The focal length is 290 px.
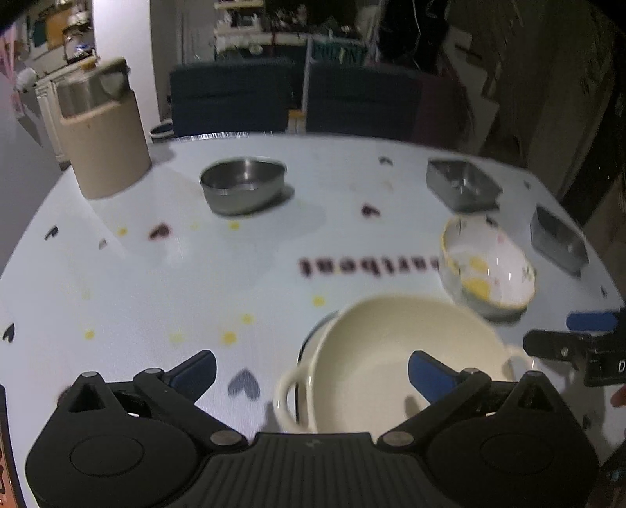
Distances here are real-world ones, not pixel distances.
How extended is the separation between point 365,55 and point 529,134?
1.934 meters

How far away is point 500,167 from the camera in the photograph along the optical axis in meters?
0.612

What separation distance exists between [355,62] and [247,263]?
192.5 cm

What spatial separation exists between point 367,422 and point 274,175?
0.332 metres

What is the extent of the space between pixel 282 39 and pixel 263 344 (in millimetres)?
1999

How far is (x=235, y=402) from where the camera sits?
237 millimetres

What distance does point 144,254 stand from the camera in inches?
12.71

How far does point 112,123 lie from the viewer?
307 mm

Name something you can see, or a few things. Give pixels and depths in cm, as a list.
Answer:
- beige canister (103, 133): 30.6 cm

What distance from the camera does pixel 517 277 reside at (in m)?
0.337

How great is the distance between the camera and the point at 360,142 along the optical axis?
55.3cm

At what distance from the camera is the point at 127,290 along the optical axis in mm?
290

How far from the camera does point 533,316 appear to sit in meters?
0.328

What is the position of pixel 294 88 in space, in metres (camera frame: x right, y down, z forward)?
(-0.125, -1.351, 1.664)

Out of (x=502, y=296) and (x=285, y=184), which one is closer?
(x=502, y=296)

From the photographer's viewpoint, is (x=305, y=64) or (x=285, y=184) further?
(x=305, y=64)

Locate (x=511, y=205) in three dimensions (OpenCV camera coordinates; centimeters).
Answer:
(42.0, -17.1, 49.7)

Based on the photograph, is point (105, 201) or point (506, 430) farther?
point (105, 201)
